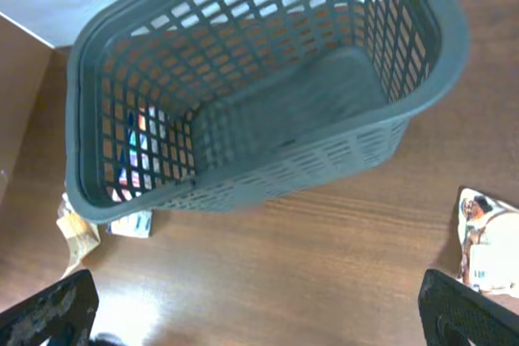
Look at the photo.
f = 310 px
Prompt: The snack packet at 517,253, left or right of the fingertips, and how much in inches? Count left as positive.
Response: -12.7

Prompt: I want to know how far the snack packet at 517,253 is from the camera. (in inches)
Response: 15.4

